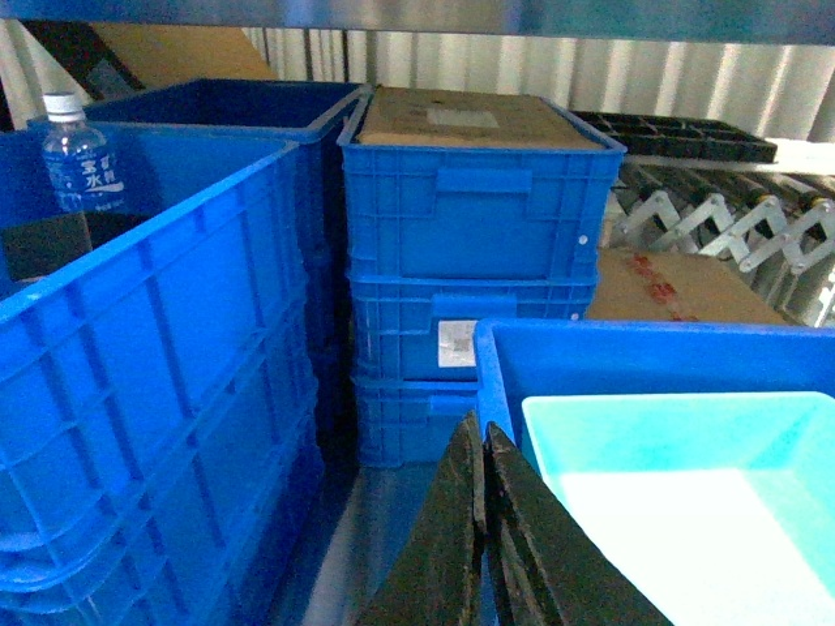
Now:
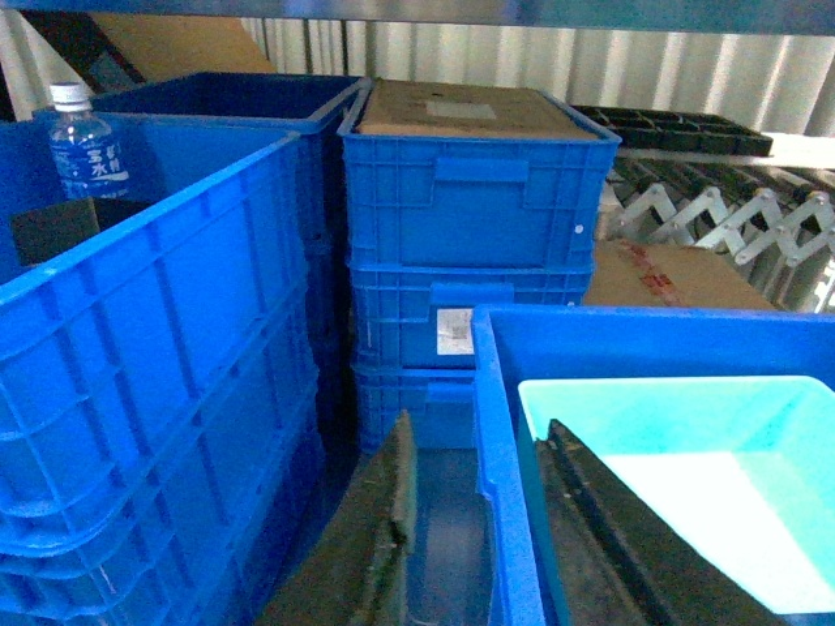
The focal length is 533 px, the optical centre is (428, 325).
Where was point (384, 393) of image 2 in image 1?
[384, 405]
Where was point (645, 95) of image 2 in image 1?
[647, 101]
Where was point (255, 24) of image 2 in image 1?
[255, 32]
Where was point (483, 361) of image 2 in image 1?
[485, 377]
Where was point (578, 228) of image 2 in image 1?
[582, 239]
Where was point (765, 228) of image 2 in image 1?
[769, 236]
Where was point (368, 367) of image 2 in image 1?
[368, 379]
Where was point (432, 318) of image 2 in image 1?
[434, 330]
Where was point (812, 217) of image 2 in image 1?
[817, 224]
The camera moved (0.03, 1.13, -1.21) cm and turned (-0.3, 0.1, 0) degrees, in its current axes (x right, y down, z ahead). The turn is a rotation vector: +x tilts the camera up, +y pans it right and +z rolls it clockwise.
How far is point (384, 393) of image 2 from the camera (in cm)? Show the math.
Same point in image 1: (384, 405)
Lens distortion: small
With the camera's turn undone = (384, 405) rotated by (0.3, -0.1, 0) degrees = (383, 402)
Parallax in y = 402 − 393 = 9 px, too small to triangulate
Depth ≈ 74.5 cm
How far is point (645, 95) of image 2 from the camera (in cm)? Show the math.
Same point in image 1: (647, 101)
Lens distortion: small
With the camera's turn undone = (647, 101) rotated by (0.3, -0.1, 0) degrees = (646, 98)
Parallax in y = 98 − 95 = 3 px, too small to triangulate
Depth ≈ 153.8 cm
